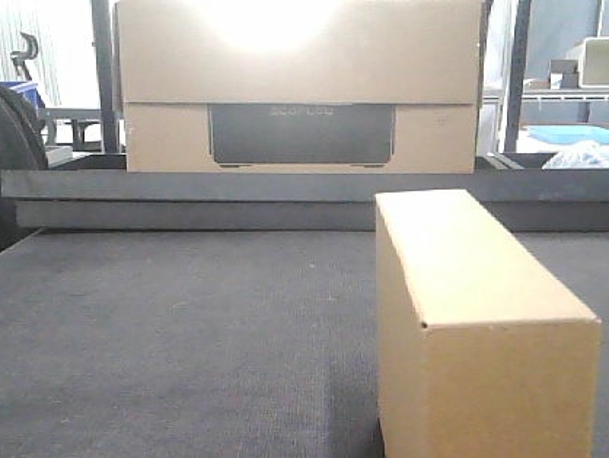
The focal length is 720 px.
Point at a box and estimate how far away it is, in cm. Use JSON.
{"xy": [375, 91], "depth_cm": 92.2}
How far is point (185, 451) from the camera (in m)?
0.436
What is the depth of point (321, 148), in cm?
94.4
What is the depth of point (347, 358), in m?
0.567
